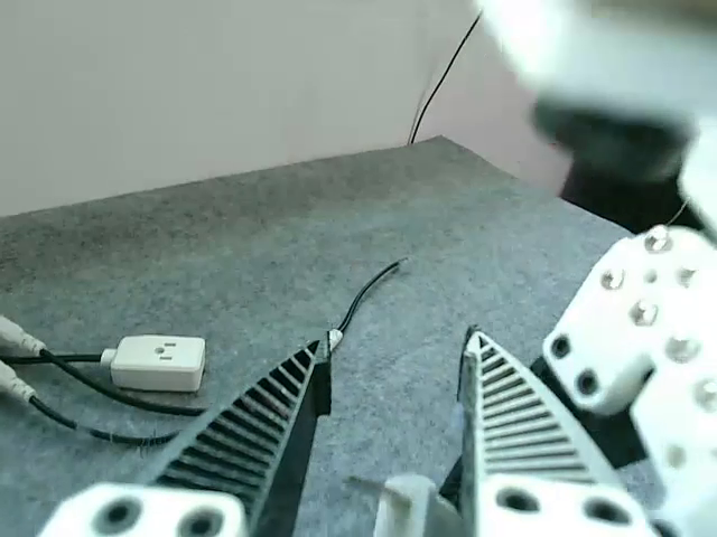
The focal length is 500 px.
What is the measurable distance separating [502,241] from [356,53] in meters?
0.286

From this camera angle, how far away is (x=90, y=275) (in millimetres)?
433

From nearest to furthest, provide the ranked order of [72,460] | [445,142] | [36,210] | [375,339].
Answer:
1. [72,460]
2. [375,339]
3. [36,210]
4. [445,142]

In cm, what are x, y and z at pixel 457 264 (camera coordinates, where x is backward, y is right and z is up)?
(-51.4, 10.0, 0.7)

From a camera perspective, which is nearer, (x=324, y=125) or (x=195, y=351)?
(x=195, y=351)

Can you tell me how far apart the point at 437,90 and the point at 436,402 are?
51.4cm

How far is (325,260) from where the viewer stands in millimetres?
492

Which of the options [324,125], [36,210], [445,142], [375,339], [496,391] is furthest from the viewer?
[445,142]

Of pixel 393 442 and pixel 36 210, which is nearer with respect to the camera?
pixel 393 442

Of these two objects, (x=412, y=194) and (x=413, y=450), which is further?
(x=412, y=194)

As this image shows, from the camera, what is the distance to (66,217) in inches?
19.91

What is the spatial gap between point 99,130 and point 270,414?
1.543 feet

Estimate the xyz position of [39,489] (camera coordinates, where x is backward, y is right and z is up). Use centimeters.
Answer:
(-26.4, -16.7, -11.4)

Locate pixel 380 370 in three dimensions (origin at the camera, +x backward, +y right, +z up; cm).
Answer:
(-36.7, 1.5, -7.2)

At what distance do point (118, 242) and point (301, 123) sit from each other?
0.257m

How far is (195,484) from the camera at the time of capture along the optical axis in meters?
0.083

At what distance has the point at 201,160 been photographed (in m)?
0.558

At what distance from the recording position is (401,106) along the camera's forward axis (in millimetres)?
694

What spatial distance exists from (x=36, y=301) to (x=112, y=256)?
80 millimetres

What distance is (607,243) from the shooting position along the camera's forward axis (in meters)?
0.598

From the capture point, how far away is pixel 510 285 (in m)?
0.490

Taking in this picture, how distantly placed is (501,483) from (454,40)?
0.714 metres

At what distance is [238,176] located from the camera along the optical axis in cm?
64.3
